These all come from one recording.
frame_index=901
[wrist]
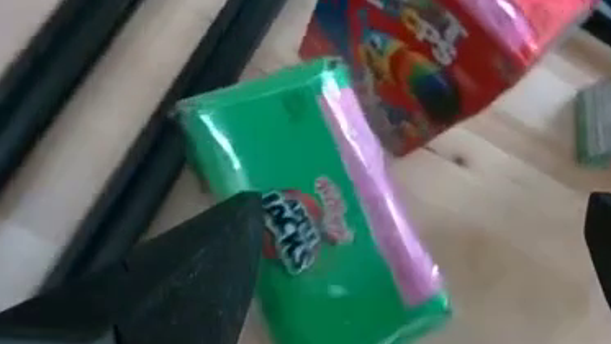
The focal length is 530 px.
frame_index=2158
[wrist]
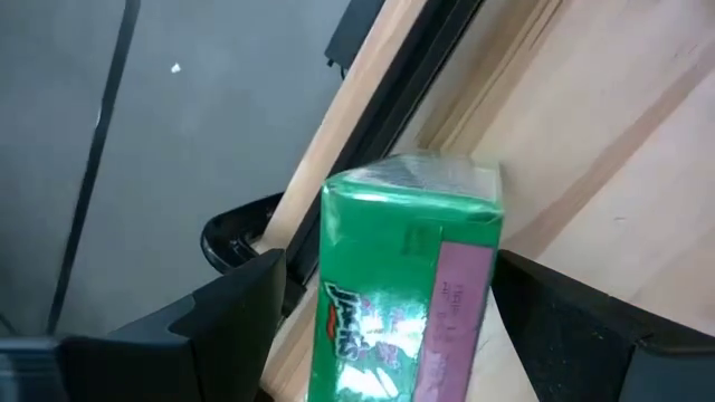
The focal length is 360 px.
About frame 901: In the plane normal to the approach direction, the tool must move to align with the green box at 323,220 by 24mm left and 7mm down.
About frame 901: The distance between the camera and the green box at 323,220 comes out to 123mm.
